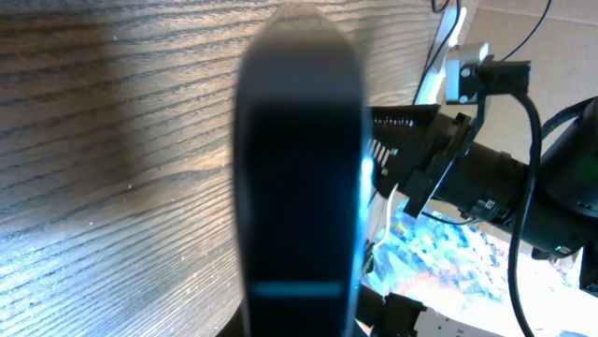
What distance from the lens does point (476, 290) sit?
40.28 inches

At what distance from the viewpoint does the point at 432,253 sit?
1081mm

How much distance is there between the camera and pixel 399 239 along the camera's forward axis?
1.140 meters

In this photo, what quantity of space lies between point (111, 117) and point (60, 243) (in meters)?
0.051

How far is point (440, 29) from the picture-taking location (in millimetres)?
494

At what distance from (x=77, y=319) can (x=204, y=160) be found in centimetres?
8.8

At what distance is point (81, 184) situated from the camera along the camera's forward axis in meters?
0.110

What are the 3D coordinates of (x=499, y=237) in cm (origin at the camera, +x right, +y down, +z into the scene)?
(62.3, 21.3, 93.9)

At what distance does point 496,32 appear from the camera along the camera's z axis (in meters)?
0.771

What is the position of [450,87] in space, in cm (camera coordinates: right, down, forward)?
(11.4, -6.2, 22.8)

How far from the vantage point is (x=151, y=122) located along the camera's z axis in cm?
12.4

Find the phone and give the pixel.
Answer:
(299, 187)

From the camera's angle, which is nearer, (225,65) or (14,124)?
(14,124)

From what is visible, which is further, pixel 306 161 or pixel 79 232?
pixel 79 232

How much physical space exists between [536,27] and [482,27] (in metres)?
0.117

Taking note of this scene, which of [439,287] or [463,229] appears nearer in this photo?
[463,229]

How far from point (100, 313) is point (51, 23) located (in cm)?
12.2

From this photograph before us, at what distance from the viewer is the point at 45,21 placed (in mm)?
85
